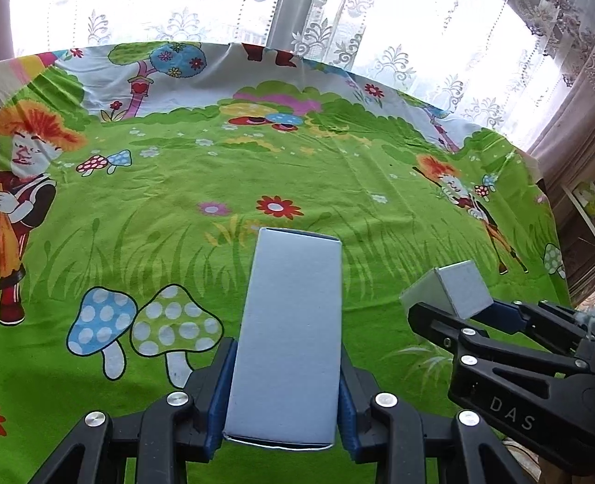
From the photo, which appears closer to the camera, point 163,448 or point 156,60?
point 163,448

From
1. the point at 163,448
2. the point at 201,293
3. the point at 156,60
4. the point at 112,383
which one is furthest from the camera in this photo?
the point at 156,60

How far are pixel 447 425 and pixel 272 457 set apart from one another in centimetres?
10.8

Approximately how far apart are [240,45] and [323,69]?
0.555ft

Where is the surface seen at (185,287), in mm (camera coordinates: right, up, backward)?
(-75, -30, -179)

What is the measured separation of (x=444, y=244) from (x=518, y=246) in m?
0.225

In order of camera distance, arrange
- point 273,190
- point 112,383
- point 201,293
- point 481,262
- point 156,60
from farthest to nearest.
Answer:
point 156,60 → point 481,262 → point 273,190 → point 201,293 → point 112,383

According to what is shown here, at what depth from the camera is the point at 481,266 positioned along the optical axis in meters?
0.301

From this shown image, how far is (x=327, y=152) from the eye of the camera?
356 millimetres

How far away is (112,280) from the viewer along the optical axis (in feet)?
0.543

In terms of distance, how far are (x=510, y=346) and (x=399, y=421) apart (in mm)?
72

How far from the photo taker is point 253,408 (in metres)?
0.077

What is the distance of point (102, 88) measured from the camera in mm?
306

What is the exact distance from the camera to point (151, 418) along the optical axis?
2.31 inches

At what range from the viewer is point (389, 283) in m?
0.235

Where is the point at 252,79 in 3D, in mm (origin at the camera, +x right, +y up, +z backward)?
(-73, 285, -438)

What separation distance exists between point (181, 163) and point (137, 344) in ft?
0.614

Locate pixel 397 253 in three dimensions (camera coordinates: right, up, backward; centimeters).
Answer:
(9.5, -1.0, -26.2)

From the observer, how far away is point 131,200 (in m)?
0.216

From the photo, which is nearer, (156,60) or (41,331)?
(41,331)

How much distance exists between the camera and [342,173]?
1.080 feet

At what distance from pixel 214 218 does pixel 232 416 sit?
0.176 metres

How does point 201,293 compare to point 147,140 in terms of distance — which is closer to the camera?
point 201,293
